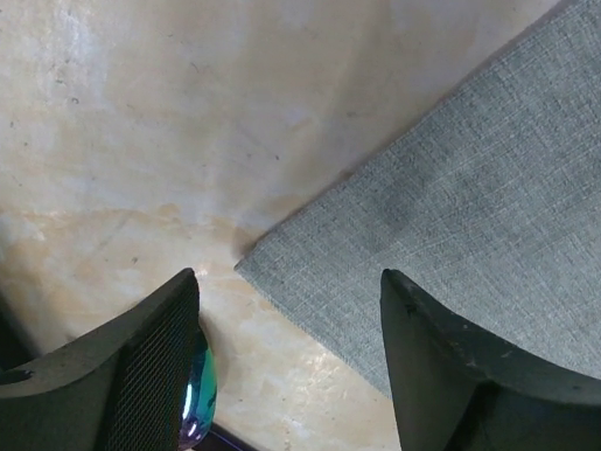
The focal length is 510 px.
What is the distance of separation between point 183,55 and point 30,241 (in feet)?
0.30

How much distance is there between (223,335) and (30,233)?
7.7 centimetres

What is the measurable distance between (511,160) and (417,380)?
0.07 meters

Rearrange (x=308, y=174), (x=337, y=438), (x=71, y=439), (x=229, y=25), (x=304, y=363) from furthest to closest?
(x=337, y=438)
(x=304, y=363)
(x=308, y=174)
(x=229, y=25)
(x=71, y=439)

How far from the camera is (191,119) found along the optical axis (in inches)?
5.57

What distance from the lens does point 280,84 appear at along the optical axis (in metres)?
0.13

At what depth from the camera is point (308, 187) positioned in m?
0.15

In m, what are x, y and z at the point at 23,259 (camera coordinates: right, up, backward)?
(-0.099, -0.012, -0.177)

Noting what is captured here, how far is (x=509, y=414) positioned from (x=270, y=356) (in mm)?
139

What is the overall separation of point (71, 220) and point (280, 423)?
121 mm

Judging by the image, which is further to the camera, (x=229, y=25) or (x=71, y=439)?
(x=229, y=25)

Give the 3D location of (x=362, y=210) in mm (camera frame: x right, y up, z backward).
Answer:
(19, 4, -153)

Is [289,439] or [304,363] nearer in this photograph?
[304,363]

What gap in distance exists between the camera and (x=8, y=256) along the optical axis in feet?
0.58

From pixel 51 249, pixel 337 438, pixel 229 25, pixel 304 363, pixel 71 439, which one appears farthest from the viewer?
pixel 337 438

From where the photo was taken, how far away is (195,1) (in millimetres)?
124

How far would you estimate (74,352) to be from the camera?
0.284 ft

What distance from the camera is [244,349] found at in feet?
0.63

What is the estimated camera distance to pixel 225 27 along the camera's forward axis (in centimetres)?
12.7

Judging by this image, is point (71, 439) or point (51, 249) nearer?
point (71, 439)

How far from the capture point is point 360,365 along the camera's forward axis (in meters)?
0.19

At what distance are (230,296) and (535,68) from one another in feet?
0.39

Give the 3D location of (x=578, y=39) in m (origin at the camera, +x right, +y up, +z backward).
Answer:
(0.067, 0.045, -0.121)
